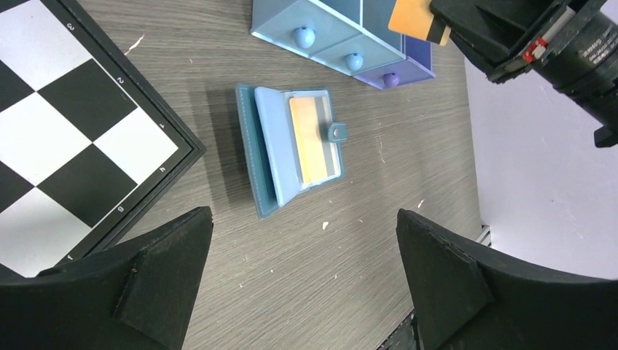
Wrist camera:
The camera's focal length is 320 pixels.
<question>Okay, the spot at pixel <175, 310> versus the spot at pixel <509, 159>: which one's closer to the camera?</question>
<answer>The spot at pixel <175, 310>.</answer>
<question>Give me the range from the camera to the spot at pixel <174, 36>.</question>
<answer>23.8 cm.</answer>
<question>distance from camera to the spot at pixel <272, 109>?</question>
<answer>25.6 cm.</answer>
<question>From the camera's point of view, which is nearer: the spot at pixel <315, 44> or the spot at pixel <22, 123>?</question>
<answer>The spot at pixel <22, 123>.</answer>
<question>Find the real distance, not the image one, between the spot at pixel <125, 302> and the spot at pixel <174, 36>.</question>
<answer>21.8 cm.</answer>
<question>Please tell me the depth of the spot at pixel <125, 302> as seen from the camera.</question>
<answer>7.9 cm.</answer>
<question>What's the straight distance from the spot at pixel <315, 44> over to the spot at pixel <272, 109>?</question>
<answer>9.8 cm.</answer>
